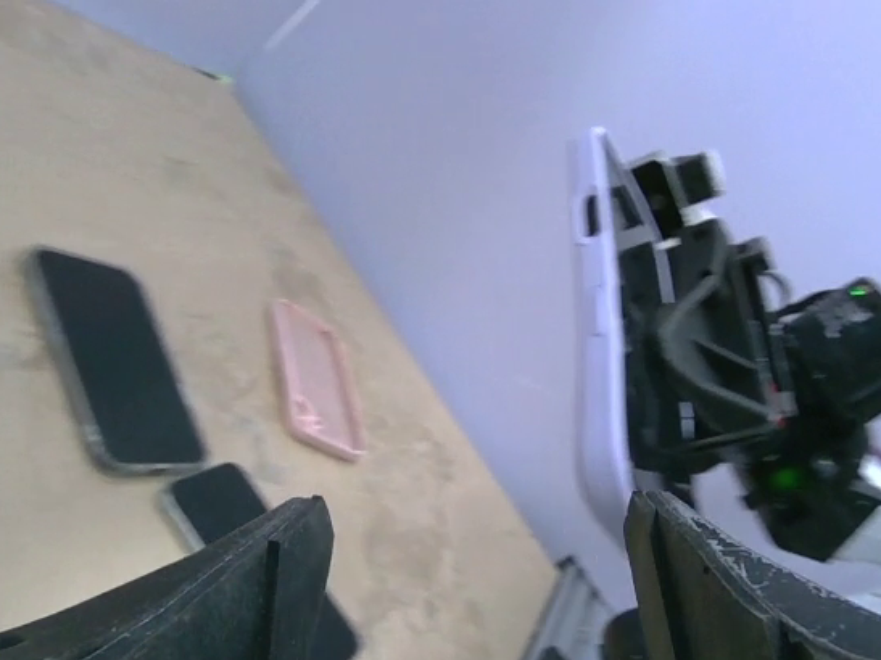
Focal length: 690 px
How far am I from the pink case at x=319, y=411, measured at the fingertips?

Approximately 0.444 m

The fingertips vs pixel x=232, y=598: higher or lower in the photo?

Higher

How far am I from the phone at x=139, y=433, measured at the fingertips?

Approximately 0.310 m

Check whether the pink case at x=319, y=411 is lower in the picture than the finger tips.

No

